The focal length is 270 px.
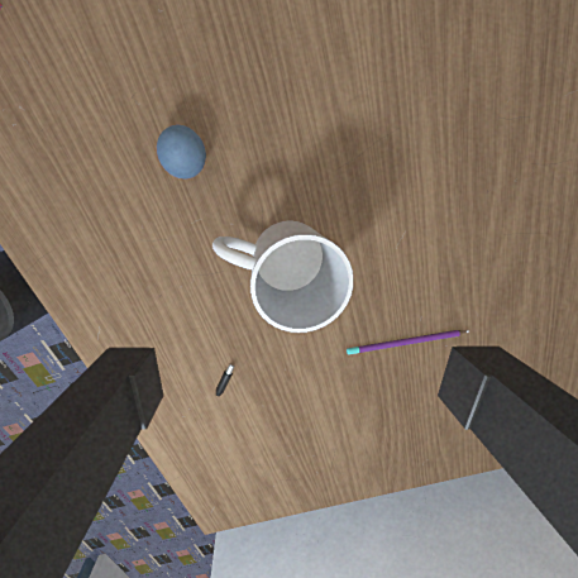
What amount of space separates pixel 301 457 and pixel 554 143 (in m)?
0.462

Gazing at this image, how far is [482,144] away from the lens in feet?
0.918

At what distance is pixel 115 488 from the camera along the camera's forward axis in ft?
4.492

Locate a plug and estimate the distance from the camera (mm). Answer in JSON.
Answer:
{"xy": [225, 380], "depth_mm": 321}

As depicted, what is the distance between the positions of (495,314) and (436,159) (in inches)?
7.70

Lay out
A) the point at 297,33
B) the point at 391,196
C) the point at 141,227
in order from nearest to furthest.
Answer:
1. the point at 297,33
2. the point at 141,227
3. the point at 391,196

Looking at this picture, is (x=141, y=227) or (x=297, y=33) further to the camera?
(x=141, y=227)

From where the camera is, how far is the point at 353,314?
1.061 feet

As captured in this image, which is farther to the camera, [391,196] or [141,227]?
[391,196]

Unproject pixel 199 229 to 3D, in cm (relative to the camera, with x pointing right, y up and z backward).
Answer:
(-9.4, 5.8, -27.1)

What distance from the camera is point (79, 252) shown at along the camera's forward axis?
0.263 metres

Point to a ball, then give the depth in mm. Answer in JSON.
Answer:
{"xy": [181, 152], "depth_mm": 213}

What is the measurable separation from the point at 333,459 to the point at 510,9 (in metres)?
0.515

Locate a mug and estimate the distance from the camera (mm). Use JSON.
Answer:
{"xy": [292, 275], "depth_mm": 295}

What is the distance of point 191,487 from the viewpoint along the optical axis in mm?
394

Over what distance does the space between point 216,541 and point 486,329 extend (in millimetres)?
594

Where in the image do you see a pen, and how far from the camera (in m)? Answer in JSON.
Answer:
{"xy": [405, 342], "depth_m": 0.336}

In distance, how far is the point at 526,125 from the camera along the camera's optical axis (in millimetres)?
279

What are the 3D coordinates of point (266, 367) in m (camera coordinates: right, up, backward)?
(-0.033, -0.101, -0.335)

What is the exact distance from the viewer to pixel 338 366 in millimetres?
346

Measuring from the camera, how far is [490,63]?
0.850 ft
